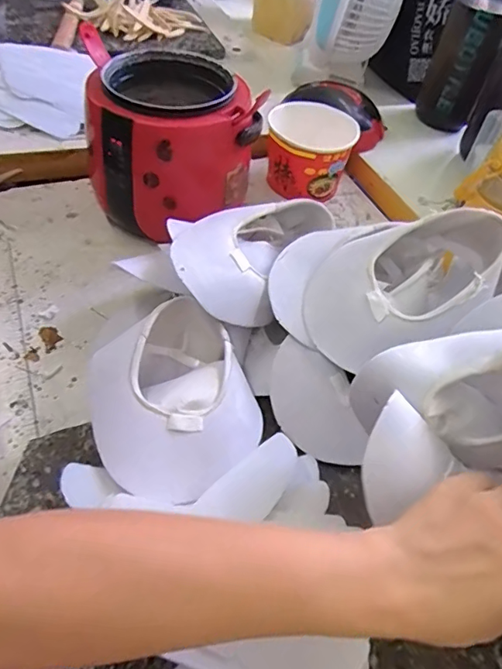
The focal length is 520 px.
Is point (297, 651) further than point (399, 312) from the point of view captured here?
No

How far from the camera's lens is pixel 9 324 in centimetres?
51.2

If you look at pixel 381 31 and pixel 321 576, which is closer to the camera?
pixel 321 576

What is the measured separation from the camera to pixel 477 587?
0.813 ft

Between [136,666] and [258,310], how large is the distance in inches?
10.66

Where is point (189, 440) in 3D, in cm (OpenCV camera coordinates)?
(-4.7, 8.0, 39.7)

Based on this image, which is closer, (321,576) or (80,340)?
(321,576)

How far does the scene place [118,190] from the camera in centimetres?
56.8

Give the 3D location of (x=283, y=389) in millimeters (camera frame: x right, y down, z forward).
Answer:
(27, 46, 442)

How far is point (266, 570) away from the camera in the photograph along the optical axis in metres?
0.245

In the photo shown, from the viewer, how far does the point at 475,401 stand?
34.8 cm

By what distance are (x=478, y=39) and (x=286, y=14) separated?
1.470 ft

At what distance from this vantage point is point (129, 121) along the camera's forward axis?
49.5 centimetres

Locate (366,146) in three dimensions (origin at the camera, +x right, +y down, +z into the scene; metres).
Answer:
(0.174, -0.284, 0.765)

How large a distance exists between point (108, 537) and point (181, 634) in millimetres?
54

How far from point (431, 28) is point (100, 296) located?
75.7cm

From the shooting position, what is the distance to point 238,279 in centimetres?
44.9

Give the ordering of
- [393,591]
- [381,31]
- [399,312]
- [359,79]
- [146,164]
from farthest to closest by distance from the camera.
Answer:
[359,79] > [381,31] > [146,164] > [399,312] > [393,591]

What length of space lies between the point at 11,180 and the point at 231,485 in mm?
510

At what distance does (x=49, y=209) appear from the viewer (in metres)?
0.636

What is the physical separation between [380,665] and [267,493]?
126mm

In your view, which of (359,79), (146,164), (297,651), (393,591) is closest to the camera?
(393,591)

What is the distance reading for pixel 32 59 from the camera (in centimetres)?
70.4
